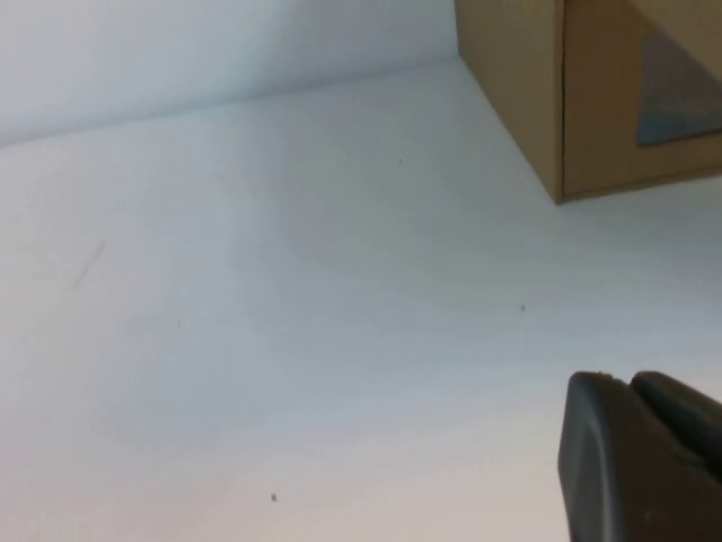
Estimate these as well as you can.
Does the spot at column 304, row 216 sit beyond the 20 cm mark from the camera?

Yes.

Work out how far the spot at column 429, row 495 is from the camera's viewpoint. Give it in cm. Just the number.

26.4

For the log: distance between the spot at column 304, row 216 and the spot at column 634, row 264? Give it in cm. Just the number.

20.9

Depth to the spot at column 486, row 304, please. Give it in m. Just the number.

0.352

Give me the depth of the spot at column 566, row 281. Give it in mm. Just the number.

356

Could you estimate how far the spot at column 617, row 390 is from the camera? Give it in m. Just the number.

0.106

